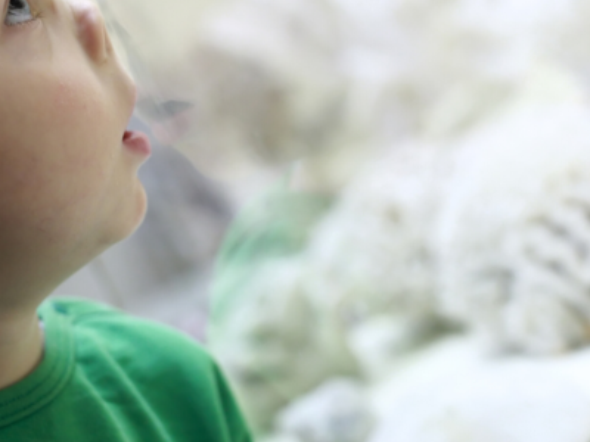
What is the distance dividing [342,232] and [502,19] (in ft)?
1.24

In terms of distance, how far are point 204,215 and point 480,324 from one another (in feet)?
1.20

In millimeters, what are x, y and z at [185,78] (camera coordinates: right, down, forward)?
(-118, -153, 1101)

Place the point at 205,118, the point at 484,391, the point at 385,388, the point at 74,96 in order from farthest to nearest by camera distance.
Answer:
the point at 205,118 → the point at 385,388 → the point at 484,391 → the point at 74,96

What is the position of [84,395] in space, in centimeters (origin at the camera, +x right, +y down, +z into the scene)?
(-13, 11, 66)

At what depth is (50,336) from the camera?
0.67 metres

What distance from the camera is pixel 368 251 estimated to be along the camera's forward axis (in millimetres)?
1006

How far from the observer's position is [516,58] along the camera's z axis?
1.28 m

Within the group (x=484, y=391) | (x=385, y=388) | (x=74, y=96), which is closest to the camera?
(x=74, y=96)

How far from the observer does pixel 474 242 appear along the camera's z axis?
88 centimetres

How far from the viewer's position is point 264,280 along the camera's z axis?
3.14ft

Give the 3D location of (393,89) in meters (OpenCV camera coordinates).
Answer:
(0.12, -0.17, 1.30)

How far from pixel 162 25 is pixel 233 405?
0.45m

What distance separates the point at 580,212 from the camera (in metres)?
0.84

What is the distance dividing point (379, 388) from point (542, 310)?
0.17 meters

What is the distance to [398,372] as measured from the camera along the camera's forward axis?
0.95 m

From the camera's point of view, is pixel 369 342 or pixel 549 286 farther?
pixel 369 342

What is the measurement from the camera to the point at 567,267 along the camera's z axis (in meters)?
0.83

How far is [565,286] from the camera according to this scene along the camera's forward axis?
32.5 inches

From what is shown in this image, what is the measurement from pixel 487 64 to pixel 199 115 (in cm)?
41

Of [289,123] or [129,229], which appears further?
[289,123]

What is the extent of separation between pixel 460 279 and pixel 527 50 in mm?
445

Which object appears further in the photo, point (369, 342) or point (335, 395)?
point (369, 342)
